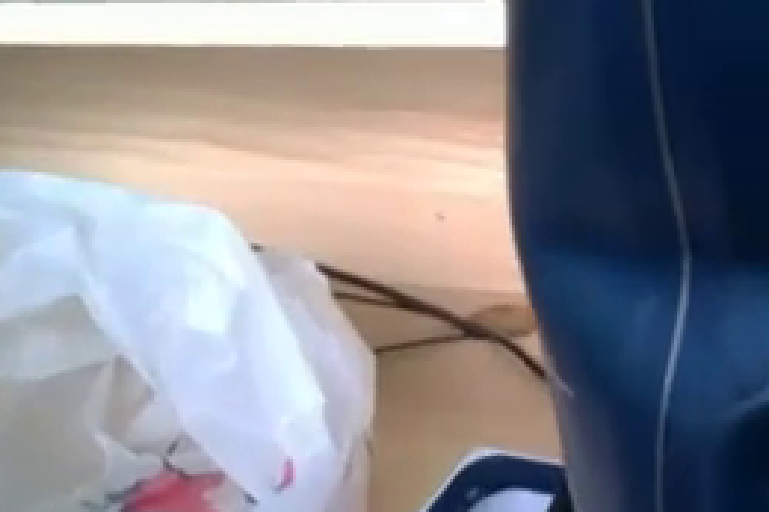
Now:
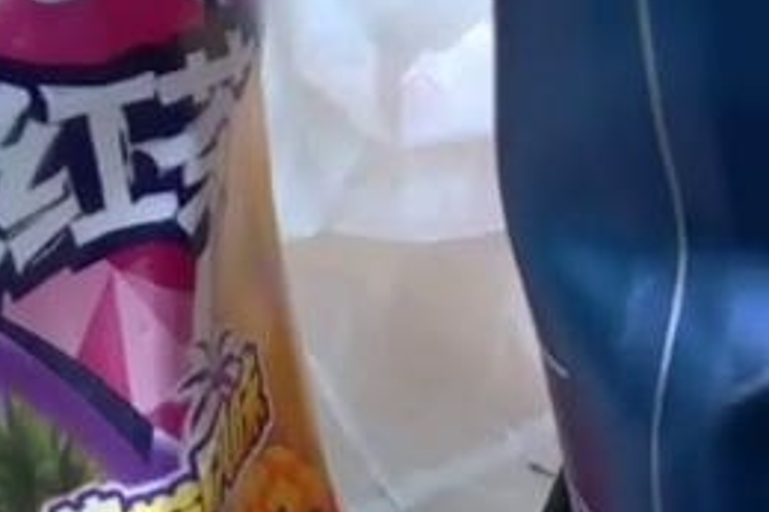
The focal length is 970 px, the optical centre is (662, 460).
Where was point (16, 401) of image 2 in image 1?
out of view
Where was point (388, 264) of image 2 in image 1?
[5, 397]
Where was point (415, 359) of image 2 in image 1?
[21, 452]
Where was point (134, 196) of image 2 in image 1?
out of view
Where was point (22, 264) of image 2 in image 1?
out of view
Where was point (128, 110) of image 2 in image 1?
out of view
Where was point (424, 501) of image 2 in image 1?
out of view
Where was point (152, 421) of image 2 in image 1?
out of view
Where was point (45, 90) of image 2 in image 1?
out of view
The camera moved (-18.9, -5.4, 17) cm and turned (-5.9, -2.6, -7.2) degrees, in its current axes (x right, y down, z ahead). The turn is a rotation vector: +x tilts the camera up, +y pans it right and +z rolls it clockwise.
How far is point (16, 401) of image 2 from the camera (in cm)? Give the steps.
Match in image 1: out of view, so can't triangulate
Depth by eye ≈ 10.8 cm
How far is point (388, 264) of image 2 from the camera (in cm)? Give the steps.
Match in image 1: (5, 397)
Lens distortion: small
Without the rotation = (5, 397) rotated by (5.9, 2.6, 7.2) degrees = (76, 221)
Shift in x = 76 − 388 = -312 px
Pixels from centre = 76 − 662 = -586 px
Depth = (focal length × move right − pixels from centre × move ahead) ÷ shift = (970 × (-18.9) − (-586) × 17) ÷ (-312) = (-18333 − (-9962)) ÷ (-312) = -8371 ÷ (-312) = 26.8 cm
